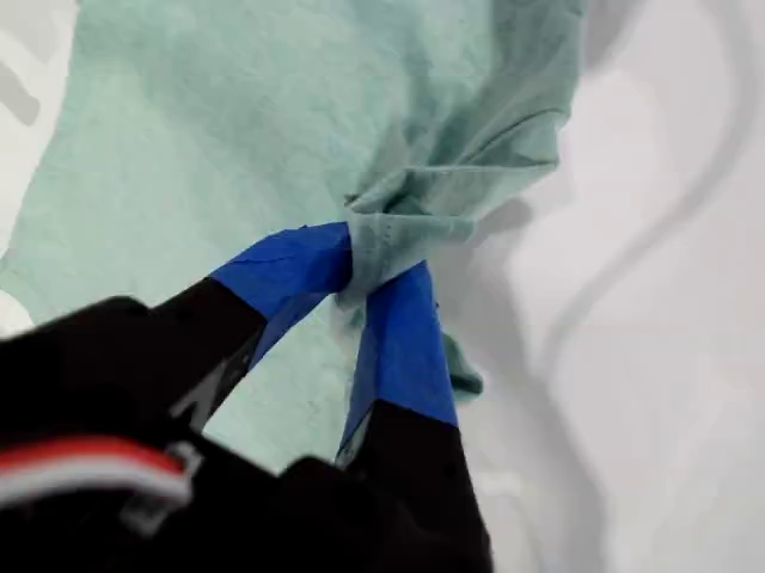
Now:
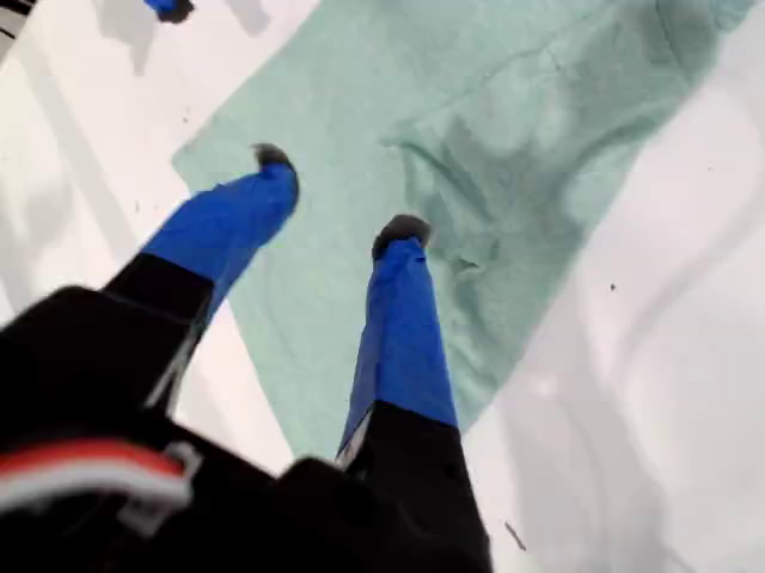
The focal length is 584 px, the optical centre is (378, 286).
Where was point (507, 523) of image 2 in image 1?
out of view
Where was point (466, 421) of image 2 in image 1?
hidden
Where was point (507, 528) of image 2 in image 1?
out of view
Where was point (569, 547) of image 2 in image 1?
out of view
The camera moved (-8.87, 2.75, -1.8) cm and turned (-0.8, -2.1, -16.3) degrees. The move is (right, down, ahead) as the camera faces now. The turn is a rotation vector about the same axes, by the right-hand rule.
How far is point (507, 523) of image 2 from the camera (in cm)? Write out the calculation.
Same point in image 1: out of view, so can't triangulate
Depth ≈ 36.0 cm
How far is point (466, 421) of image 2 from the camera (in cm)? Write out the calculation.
Same point in image 1: hidden, so can't triangulate
Depth ≈ 37.0 cm
